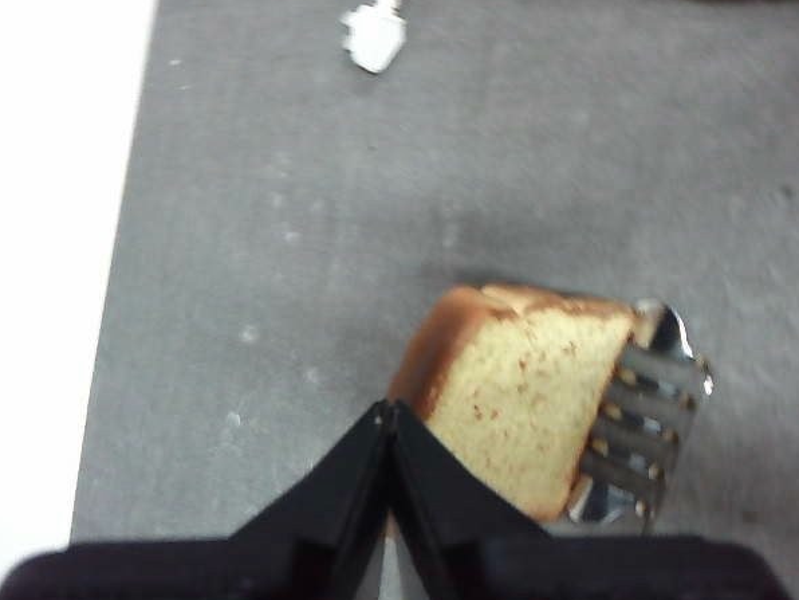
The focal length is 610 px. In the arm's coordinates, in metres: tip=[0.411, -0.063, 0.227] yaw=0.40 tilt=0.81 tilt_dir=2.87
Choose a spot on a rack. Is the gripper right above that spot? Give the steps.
Rack: at (633, 432)
Spot straight below the gripper: (665, 389)
Error right in the picture ~ -0.016 m
Error up in the picture ~ -0.022 m
Picture right, in the arm's axes = (cos(yaw), sin(yaw)) = (cos(0.40), sin(0.40)) = (0.921, 0.389)
Picture up, in the arm's axes = (-sin(yaw), cos(yaw)) = (-0.389, 0.921)
Move = error right * picture right + error up * picture up = -0.016 * (0.921, 0.389) + (-0.022) * (-0.389, 0.921) = (-0.006, -0.026) m
Target = tip + move = (0.411, -0.063) + (-0.006, -0.026) = (0.405, -0.089) m
Distance to move = sqrt((-0.006)**2 + (-0.026)**2) = 0.027 m
Lined up (within 0.02 m)? 0.027 >= 0.02, so no
